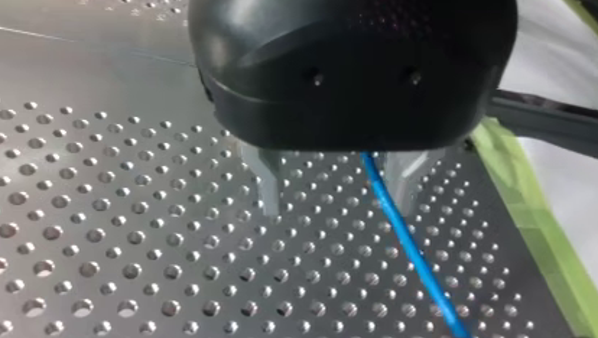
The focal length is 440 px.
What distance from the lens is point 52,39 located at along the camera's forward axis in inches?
12.49

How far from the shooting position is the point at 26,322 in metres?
0.196

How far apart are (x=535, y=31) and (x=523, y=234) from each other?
44.6 cm

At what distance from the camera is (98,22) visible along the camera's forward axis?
1.135 ft

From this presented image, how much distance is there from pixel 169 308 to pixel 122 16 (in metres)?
0.250

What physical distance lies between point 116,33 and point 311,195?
0.647 feet

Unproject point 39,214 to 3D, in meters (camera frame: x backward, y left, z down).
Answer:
(-0.233, 0.136, 0.024)

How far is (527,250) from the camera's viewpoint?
334 millimetres

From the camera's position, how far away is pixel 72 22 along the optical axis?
33.6 centimetres

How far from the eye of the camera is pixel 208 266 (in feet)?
0.792

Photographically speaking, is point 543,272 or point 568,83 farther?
point 568,83

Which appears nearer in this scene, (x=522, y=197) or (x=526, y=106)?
(x=522, y=197)

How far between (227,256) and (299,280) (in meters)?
0.044

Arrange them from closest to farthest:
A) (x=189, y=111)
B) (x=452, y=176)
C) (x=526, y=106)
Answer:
(x=189, y=111) → (x=452, y=176) → (x=526, y=106)

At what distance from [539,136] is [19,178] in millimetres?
473

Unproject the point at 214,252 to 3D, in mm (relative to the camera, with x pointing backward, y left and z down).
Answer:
(-248, 48, 47)

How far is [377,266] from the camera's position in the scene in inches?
10.97

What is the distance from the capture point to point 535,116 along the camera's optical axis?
1.639 feet

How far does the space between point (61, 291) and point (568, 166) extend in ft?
1.443

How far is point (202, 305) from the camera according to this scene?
0.226 meters

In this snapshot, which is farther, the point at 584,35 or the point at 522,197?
the point at 584,35

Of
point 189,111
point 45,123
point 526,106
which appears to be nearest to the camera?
point 45,123

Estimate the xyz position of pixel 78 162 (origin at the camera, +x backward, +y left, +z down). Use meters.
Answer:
(-0.259, 0.128, -0.004)
